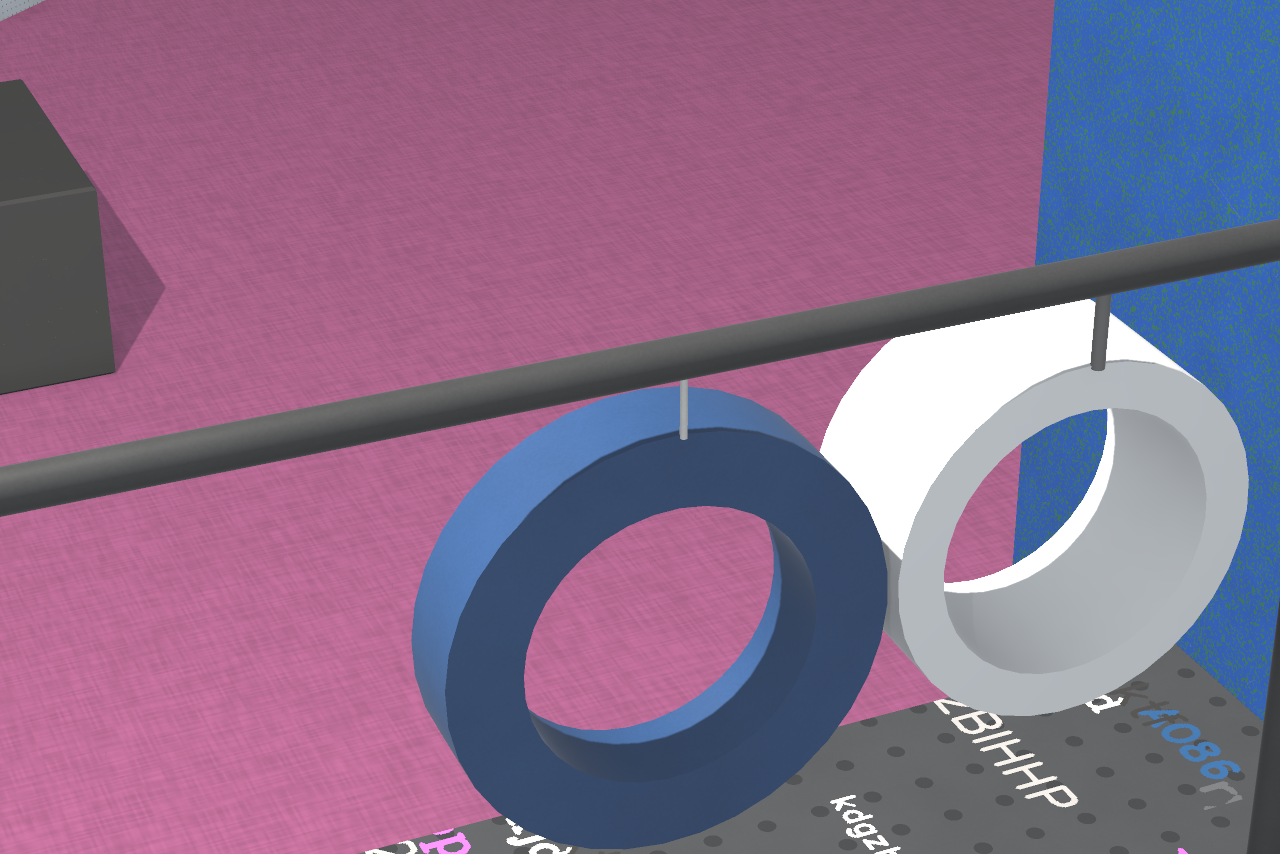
Question: Report the depth value at the spot at pixel 1103,434. Use metres. Answer in a sentence.
Answer: From the look of it, the spot at pixel 1103,434 is 2.63 m from the camera.

Question: From the camera, how far is the spot at pixel 856,203 in metres? Answer in a sentence.
Answer: The camera's distance to the spot at pixel 856,203 comes out to 3.78 m.

Question: Which of the spot at pixel 386,130 and the spot at pixel 451,709 is at the greater distance from the camera? Answer in a sentence.
Answer: Given the spot at pixel 386,130 and the spot at pixel 451,709, the farther one from the lens is the spot at pixel 386,130.

Question: At what distance from the camera does the spot at pixel 1030,133 appear in metres? Answer in a sentence.
Answer: Measured from the camera, the spot at pixel 1030,133 is 4.00 m away.

Question: Between the spot at pixel 451,709 and the spot at pixel 386,130, what's the distance in metres? Answer in a sentence.
Answer: Going straight from the spot at pixel 451,709 to the spot at pixel 386,130 covers 3.43 m.

Question: I want to know how far the spot at pixel 888,359 is from the camera. Use metres. Answer in a sentence.
Answer: In camera coordinates, the spot at pixel 888,359 has a depth of 0.70 m.

Question: Give me the depth of the spot at pixel 1203,178. Use metres. Answer in a sentence.
Answer: The camera sees the spot at pixel 1203,178 at a depth of 2.39 m.

